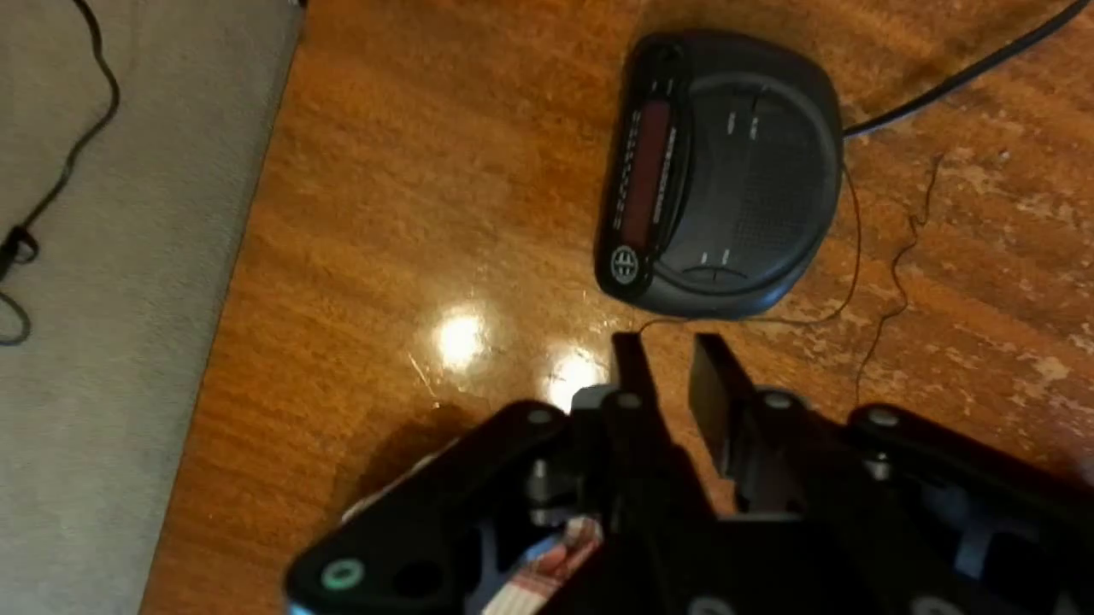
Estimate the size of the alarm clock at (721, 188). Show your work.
Actual span ≈ 13.3 cm
Edges: (699, 318), (749, 37)
Span in pixels = √((749 − 699)² + (318 − 37)²) = 285 px
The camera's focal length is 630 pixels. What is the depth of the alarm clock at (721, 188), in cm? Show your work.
Distance = focal length × actual span ÷ span in pixels = 630 × 13.3 ÷ 285 = 29.4 cm
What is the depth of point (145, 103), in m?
1.036
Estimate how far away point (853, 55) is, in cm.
32.0
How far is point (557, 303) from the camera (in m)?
0.359
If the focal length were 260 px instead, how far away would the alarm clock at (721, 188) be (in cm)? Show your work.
Distance = focal length × actual span ÷ span in pixels = 260 × 13.3 ÷ 285 = 12.1 cm
